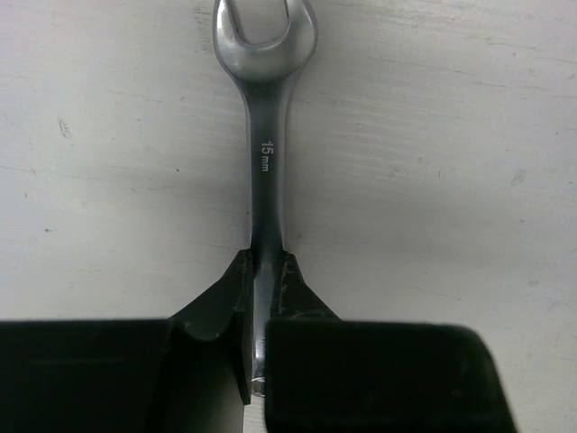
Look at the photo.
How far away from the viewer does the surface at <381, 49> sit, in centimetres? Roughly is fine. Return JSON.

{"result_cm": 11}

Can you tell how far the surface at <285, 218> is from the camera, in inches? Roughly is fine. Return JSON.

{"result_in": 6}

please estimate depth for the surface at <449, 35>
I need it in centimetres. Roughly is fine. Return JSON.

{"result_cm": 10}

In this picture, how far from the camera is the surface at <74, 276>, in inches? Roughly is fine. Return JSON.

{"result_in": 7}

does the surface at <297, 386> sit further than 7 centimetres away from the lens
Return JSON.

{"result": false}

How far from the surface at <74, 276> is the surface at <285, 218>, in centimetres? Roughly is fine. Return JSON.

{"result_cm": 11}

